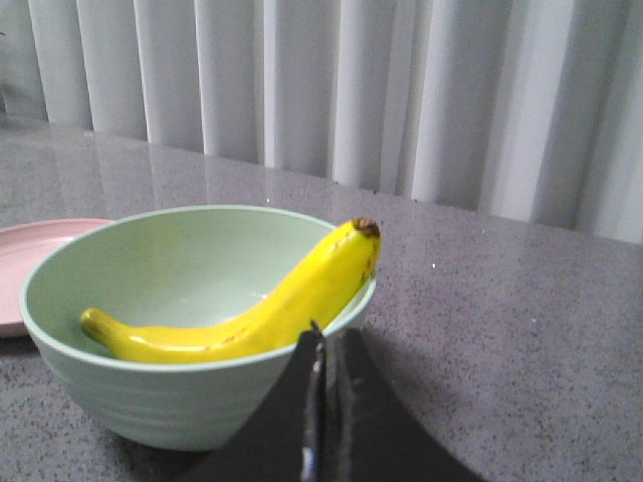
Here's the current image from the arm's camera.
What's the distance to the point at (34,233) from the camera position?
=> Around 0.504 meters.
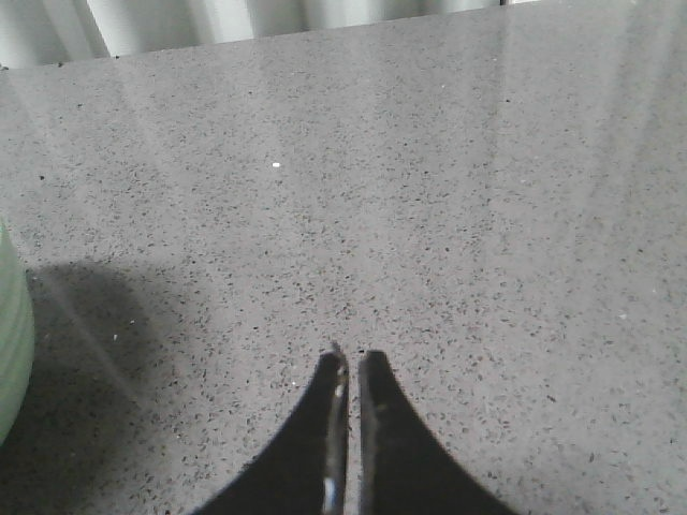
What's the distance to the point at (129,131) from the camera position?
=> Around 0.452 meters.
